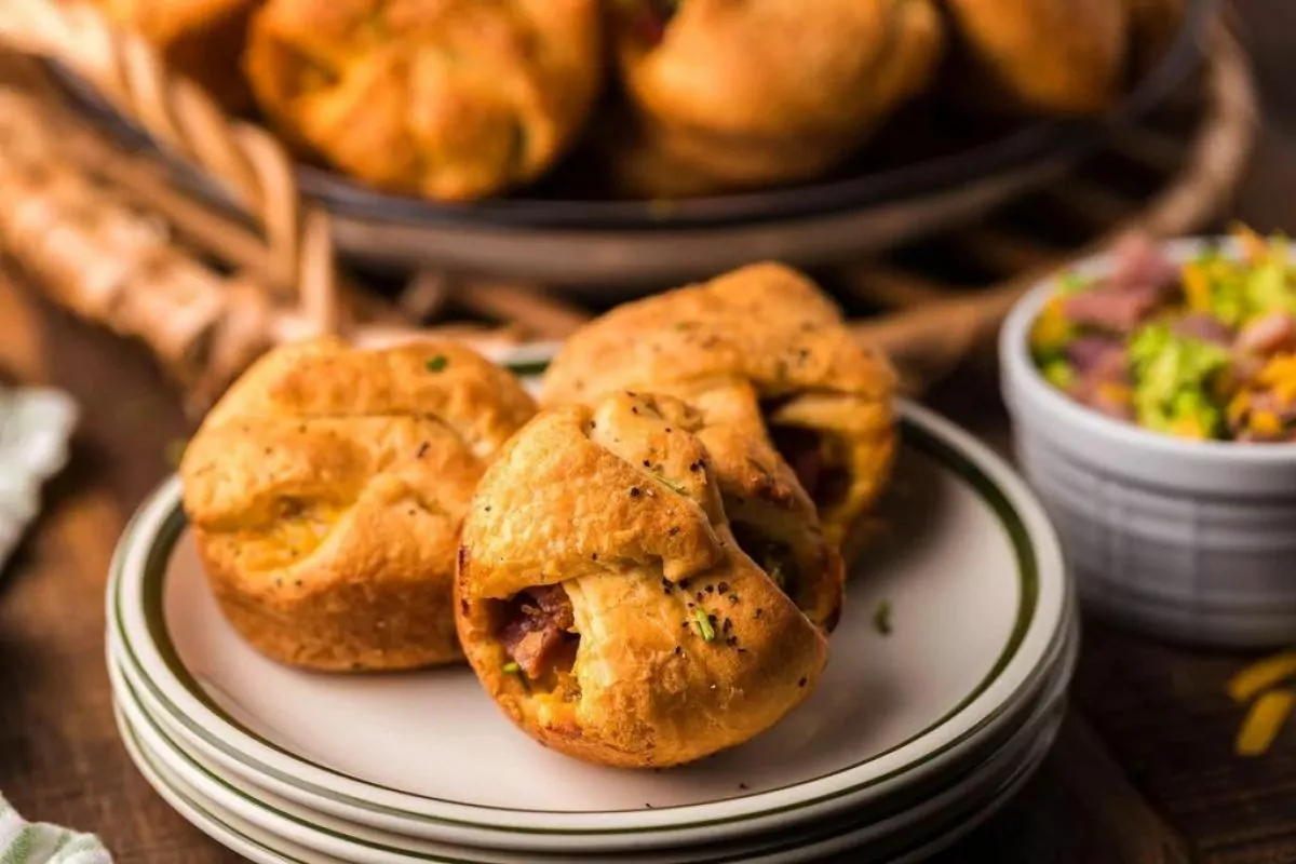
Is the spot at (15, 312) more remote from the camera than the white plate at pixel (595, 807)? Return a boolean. True
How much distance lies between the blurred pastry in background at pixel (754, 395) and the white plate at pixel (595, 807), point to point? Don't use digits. Nine centimetres.
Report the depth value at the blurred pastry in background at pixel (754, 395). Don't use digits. Forty-five centimetres.
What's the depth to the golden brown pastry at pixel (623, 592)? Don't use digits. Forty centimetres.
